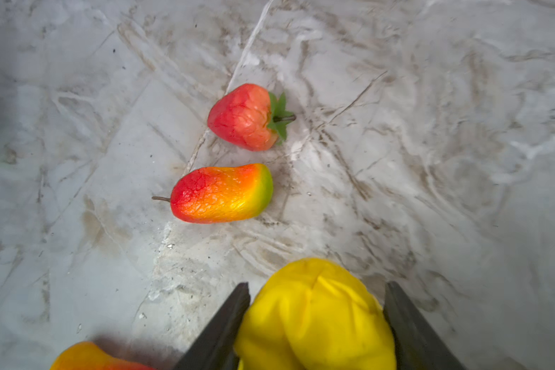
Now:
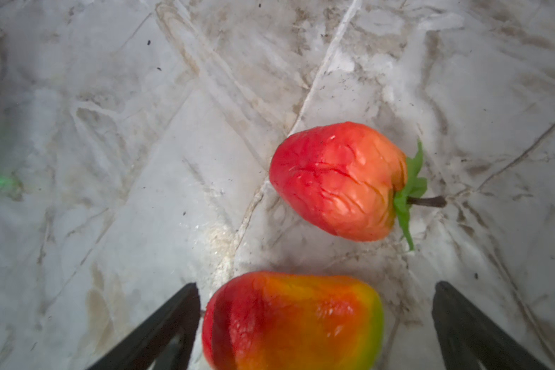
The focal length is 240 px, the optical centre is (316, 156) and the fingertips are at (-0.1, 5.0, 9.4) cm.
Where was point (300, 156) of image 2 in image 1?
[223, 105]
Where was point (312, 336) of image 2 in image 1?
[230, 185]
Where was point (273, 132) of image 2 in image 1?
[210, 102]
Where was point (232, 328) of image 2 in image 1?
[188, 190]
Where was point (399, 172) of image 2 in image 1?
[271, 104]
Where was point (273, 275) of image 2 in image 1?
[210, 167]
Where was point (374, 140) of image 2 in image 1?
[258, 89]
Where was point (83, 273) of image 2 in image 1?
[77, 202]
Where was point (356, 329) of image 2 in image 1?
[253, 177]
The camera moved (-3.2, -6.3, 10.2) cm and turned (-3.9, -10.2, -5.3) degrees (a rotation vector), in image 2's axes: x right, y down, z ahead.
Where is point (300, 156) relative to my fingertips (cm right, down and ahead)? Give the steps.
Same point in image 1: (223, 105)
Lens distortion: small, but non-square pixels can throw off triangulation
Estimated depth ≈ 11.5 cm
Right of the camera = (x - centre x) · depth / focal length = (300 - 316) · 11.5 / 240 = -0.8 cm
Down from the camera = (y - centre y) · depth / focal length = (156 - 156) · 11.5 / 240 = 0.0 cm
Offset = (right, down, depth) - fingertips = (-0.8, 0.0, 11.5) - (-0.1, 5.0, 9.4) = (-0.7, -5.0, 2.1) cm
Between the fingers? no
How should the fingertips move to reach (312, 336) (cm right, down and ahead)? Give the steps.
Same point in image 1: (230, 185)
Lens distortion: small
With the camera's turn undone = (230, 185) rotated by (3.9, 10.2, 5.3) degrees = (275, 162)
Shift in y = 162 - 336 = -174 px
Pixels from centre = 162 - 156 = 6 px
Depth = (focal length · move down - pixels from centre · move ahead) / shift = (240 · (-6.3) - 6 · 10.2) / (-174) = (-1512 - 61.2) / (-174) = -1573.2 / (-174) = 9.0 cm
Right of the camera ≈ -0.2 cm
Down from the camera ≈ 6.4 cm
Offset = (right, down, depth) - fingertips = (-0.2, 6.4, 9.0) - (-0.1, 5.0, 9.4) = (-0.1, 1.4, -0.4) cm
Between the fingers? yes
